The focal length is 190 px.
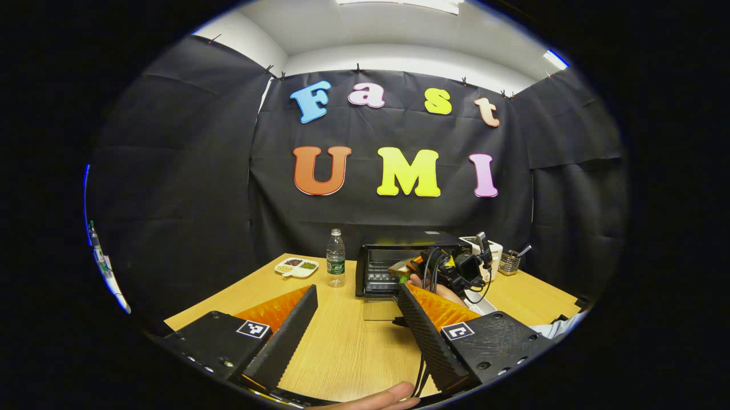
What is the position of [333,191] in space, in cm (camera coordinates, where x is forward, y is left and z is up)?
(90.8, 14.7, 10.2)

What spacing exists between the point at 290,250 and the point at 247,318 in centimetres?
90.6

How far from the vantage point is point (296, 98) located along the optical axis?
2.839 feet

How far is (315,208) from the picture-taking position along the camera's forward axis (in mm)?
896

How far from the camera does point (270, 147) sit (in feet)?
2.82

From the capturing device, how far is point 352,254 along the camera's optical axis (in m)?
0.91

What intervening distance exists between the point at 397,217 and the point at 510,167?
2.709 feet

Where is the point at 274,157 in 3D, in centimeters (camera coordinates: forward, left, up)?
(86.7, 47.7, 31.5)

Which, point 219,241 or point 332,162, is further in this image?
point 332,162

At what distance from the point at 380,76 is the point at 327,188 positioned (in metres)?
0.93

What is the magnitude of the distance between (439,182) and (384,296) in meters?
0.73

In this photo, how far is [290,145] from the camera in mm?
880

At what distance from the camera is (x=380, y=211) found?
91.8cm

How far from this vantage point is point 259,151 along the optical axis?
850 millimetres

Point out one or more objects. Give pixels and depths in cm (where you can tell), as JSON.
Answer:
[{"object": "white sectioned dish", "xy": [296, 266], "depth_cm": 63.9}, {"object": "water bottle", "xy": [336, 258]}, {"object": "utensil holder", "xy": [510, 263], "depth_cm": 53.5}, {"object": "wooden table", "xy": [341, 341], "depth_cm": 28.5}]

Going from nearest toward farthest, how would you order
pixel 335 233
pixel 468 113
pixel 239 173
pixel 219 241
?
pixel 335 233
pixel 219 241
pixel 239 173
pixel 468 113

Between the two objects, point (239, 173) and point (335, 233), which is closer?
point (335, 233)

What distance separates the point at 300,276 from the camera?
572mm
